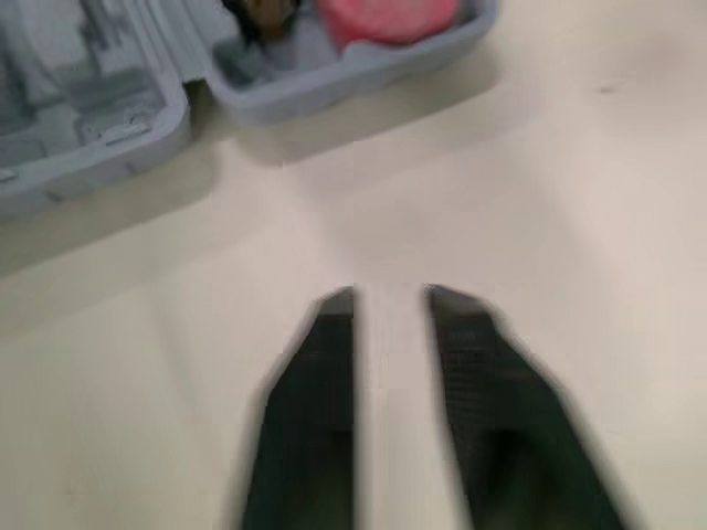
**What is the true 3D distance from the spot at pixel (x=337, y=152) to the spot at pixel (x=85, y=269)?**
About 3.8 inches, straight-line.

**which is nearer, the spot at pixel (x=177, y=407) or the spot at pixel (x=476, y=71)**
The spot at pixel (x=177, y=407), by the look of it.

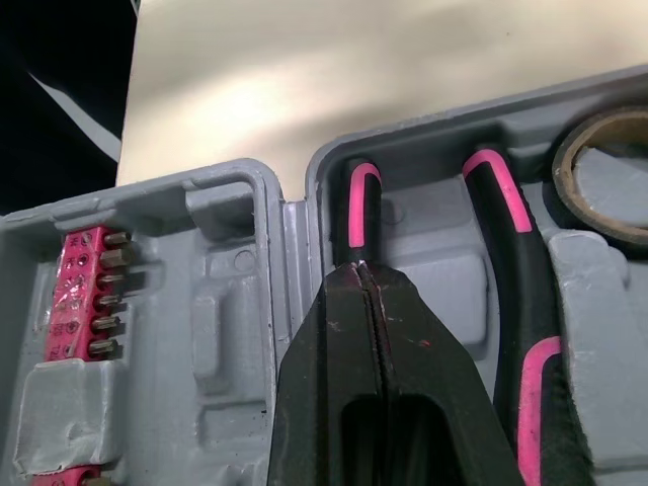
**What is the true 3D distance from the spot at pixel (x=55, y=457) to the spot at pixel (x=229, y=267)?**
About 2.9 inches, straight-line.

**which is nearer, the spot at pixel (x=453, y=84) or the spot at pixel (x=486, y=316)**
The spot at pixel (x=486, y=316), by the look of it.

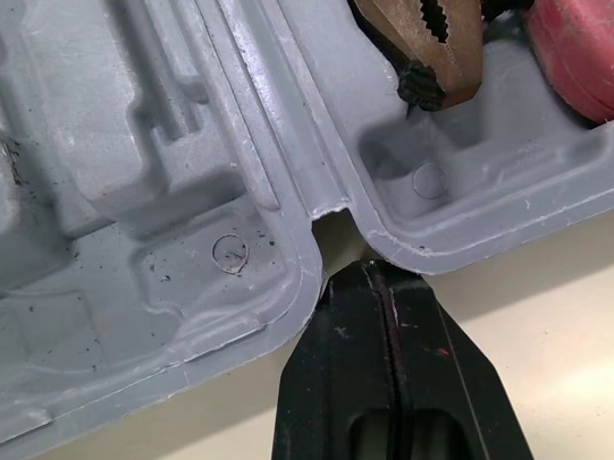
**What is the true 3D distance from the spot at pixel (x=186, y=5) to the spot at pixel (x=289, y=138)?**
About 1.4 inches, straight-line.

